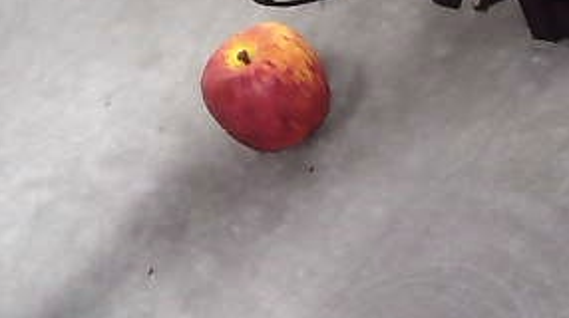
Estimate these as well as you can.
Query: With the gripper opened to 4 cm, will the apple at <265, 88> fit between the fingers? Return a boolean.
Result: False
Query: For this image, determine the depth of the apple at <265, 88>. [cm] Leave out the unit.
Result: 51.6
